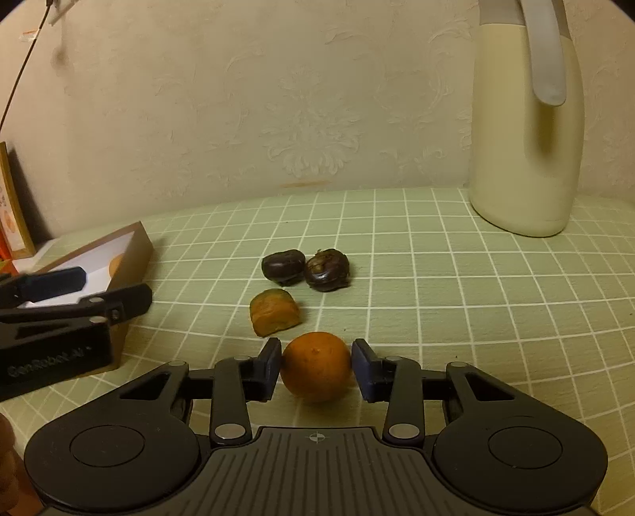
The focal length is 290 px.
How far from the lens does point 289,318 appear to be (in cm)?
21.2

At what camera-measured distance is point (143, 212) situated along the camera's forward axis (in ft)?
1.63

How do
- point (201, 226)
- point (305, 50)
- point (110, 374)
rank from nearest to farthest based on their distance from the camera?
1. point (110, 374)
2. point (305, 50)
3. point (201, 226)

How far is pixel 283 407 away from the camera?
17.3cm

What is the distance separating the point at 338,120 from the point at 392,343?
11.50 inches

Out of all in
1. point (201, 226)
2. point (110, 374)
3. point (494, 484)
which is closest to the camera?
point (494, 484)

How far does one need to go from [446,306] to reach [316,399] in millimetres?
133

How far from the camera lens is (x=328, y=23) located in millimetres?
266

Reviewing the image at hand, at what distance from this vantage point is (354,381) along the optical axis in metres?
0.18

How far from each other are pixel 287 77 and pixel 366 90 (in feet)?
0.34

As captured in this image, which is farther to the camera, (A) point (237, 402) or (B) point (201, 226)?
(B) point (201, 226)

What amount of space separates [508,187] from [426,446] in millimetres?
275

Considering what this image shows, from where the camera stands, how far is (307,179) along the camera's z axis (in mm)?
414

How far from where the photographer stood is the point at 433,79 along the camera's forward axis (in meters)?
0.29

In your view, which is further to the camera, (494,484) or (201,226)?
(201,226)

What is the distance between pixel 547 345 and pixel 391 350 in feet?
0.39

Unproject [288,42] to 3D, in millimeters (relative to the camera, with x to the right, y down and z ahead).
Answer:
(-36, -289, 289)

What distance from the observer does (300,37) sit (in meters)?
0.28

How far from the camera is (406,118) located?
0.33 metres

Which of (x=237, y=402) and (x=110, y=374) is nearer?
(x=237, y=402)

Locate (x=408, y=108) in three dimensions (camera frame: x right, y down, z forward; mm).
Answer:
(115, -209, 323)

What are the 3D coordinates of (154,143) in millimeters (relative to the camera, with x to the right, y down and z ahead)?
(-268, -213, 404)

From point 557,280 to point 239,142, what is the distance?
427 mm
